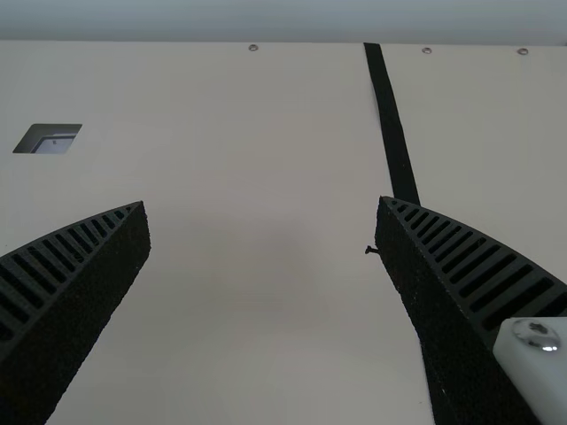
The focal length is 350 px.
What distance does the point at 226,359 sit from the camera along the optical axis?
0.255 m

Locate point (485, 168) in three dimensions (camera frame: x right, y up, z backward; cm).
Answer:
(21.4, 4.6, -36.8)

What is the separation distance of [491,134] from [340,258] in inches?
9.90

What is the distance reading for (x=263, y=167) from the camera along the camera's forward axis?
0.372 m

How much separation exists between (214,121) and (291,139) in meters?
0.097

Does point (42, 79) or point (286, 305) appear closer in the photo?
point (286, 305)

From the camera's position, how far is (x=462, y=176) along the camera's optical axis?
0.362 metres

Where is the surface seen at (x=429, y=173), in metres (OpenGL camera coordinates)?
(0.152, 0.040, -0.364)

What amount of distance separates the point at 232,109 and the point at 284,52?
15.1 cm

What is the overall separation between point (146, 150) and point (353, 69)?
29.7 centimetres

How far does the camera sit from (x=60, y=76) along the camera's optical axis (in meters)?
0.484

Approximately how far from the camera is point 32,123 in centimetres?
42.4

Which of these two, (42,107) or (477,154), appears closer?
(477,154)

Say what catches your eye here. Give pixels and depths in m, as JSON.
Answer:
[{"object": "black strip", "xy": [396, 146], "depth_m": 0.390}, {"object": "scanner", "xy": [50, 141], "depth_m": 0.404}]

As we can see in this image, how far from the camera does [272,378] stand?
0.247 metres

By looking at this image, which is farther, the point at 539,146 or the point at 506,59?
the point at 506,59

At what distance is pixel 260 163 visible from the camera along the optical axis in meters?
0.376

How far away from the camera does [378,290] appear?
0.287 meters
